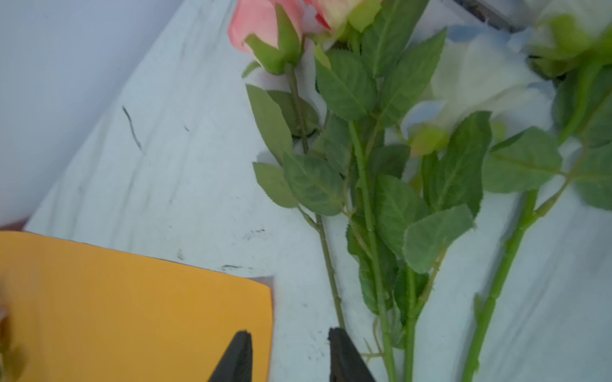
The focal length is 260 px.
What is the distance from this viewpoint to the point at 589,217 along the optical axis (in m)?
0.141

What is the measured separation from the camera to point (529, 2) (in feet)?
0.485

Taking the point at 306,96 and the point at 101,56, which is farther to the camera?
the point at 101,56

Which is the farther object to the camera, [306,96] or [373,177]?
[306,96]

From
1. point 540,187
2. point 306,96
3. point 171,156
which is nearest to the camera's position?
point 540,187

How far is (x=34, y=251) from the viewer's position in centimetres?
34.8

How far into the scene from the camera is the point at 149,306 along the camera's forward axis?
0.248 metres

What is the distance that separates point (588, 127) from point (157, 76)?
35.7 centimetres

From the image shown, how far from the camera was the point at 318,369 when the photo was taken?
17.9cm

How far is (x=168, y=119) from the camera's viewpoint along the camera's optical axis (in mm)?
270

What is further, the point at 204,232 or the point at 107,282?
the point at 107,282

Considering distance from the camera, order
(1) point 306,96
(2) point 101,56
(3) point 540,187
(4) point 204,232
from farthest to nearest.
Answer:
(2) point 101,56 → (4) point 204,232 → (1) point 306,96 → (3) point 540,187

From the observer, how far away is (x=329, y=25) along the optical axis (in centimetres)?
15.9

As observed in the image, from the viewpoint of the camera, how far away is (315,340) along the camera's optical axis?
183 mm

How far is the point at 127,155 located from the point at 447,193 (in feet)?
1.066

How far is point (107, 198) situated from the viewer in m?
0.296

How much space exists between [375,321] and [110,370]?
28.9 centimetres

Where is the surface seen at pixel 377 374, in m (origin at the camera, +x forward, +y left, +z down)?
(0.166, -0.045, 0.110)

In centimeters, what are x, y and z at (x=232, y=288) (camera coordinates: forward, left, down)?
(21.3, 6.2, 7.7)

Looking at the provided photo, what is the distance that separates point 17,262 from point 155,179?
1.058 feet

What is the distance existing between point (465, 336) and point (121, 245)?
32.3 centimetres

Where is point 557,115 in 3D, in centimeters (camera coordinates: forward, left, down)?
(15.1, -13.5, -3.8)

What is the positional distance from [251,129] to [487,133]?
16.8 centimetres
